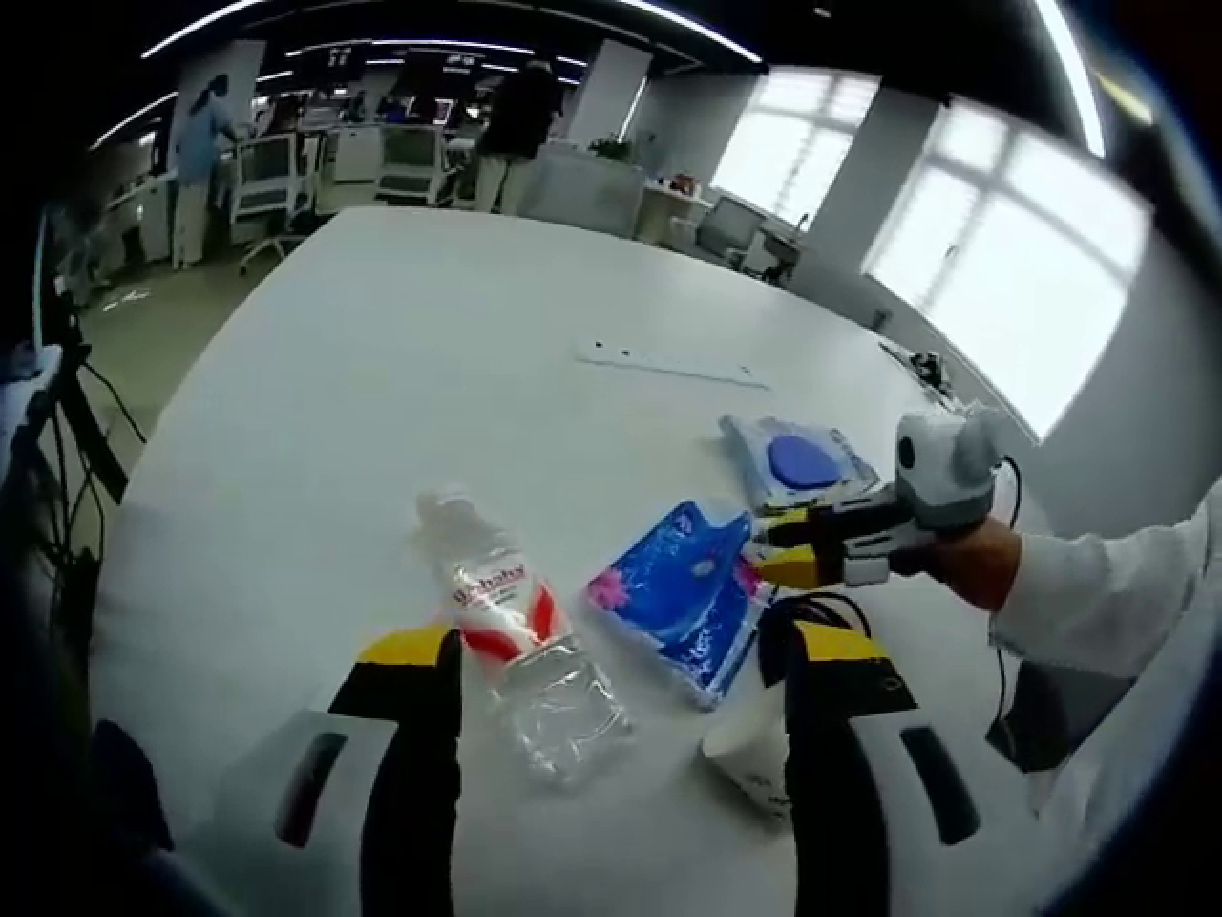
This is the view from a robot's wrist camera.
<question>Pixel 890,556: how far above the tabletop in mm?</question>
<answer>100 mm</answer>
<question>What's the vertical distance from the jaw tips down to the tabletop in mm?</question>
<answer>112 mm</answer>
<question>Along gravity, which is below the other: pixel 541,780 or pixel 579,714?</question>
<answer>Pixel 541,780</answer>
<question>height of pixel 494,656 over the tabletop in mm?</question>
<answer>50 mm</answer>
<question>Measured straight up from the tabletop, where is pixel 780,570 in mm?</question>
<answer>45 mm</answer>
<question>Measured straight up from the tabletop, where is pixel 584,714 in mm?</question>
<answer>38 mm</answer>
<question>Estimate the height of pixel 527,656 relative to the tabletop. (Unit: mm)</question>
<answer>54 mm</answer>
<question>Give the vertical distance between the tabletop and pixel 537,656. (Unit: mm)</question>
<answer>53 mm</answer>
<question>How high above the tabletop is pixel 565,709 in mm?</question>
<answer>40 mm</answer>
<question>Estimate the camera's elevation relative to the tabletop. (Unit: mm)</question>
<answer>228 mm</answer>
